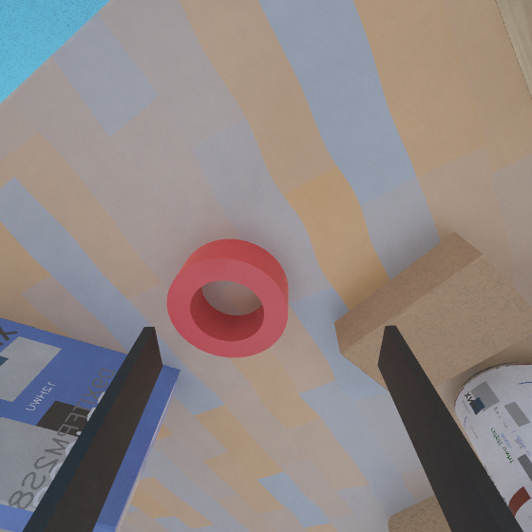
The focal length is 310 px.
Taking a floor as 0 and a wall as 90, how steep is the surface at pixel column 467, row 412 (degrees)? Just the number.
90
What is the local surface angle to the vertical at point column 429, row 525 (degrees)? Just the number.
0
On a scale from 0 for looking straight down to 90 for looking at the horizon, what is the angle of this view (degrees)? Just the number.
29
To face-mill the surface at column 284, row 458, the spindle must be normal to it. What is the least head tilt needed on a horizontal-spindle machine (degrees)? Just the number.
90
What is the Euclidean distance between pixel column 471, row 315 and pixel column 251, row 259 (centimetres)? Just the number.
8.8
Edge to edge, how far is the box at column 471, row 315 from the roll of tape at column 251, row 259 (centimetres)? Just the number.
2.6
